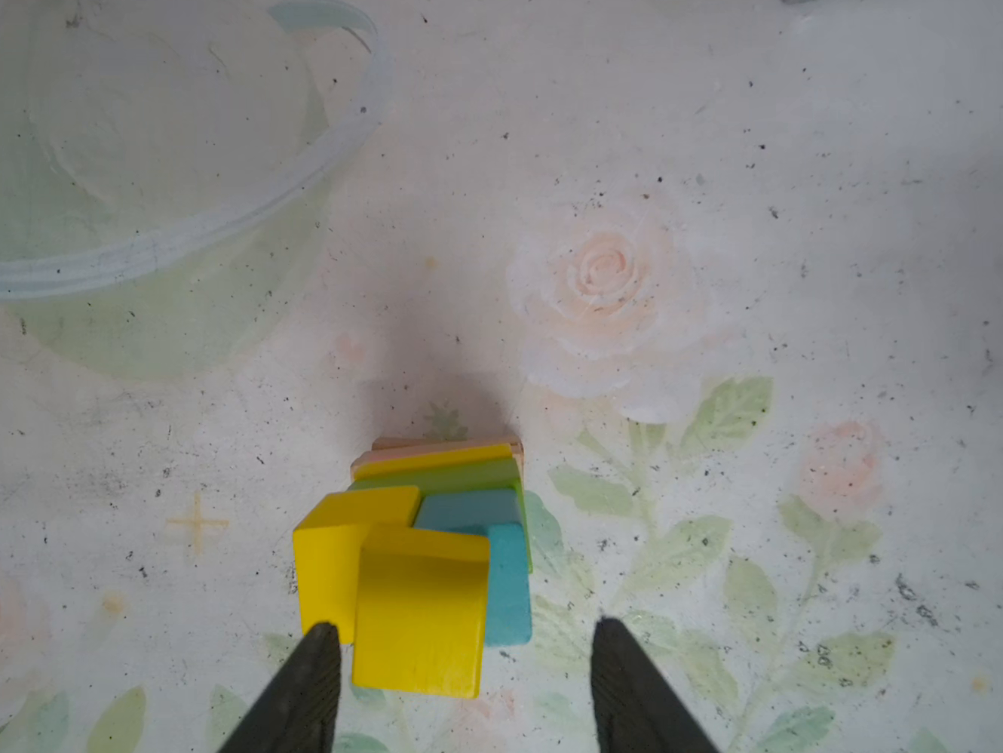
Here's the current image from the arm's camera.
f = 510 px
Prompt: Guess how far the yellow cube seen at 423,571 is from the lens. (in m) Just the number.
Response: 0.116

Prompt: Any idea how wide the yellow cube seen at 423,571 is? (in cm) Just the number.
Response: 2.9

